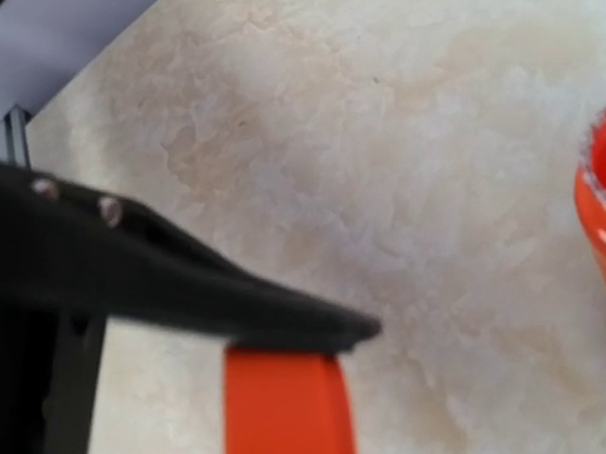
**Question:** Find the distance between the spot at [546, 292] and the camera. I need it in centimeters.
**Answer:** 26.8 cm

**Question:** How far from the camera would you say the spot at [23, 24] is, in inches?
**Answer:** 22.1 in

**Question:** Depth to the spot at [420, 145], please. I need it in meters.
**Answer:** 0.336 m

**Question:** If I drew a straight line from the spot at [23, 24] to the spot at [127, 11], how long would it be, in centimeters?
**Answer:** 9.5 cm

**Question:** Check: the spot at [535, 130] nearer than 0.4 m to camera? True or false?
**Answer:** true

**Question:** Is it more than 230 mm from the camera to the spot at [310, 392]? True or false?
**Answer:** false

